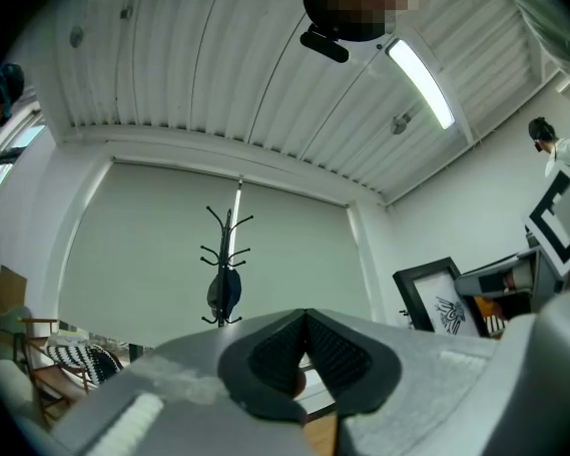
<question>Tell me if the coat stand at pixel (224, 264) is nearer to the camera than 0.5 metres.</question>
<answer>No.</answer>
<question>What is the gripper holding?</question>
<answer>It doesn't clearly appear to be holding anything.</answer>
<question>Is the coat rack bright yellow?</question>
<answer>No, the coat rack is black.</answer>
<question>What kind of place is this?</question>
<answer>An indoor room with white walls</answer>
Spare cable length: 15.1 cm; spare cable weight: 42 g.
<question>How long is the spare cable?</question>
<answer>The spare cable is 15.1 cm long.</answer>
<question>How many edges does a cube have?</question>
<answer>Twelve edges</answer>
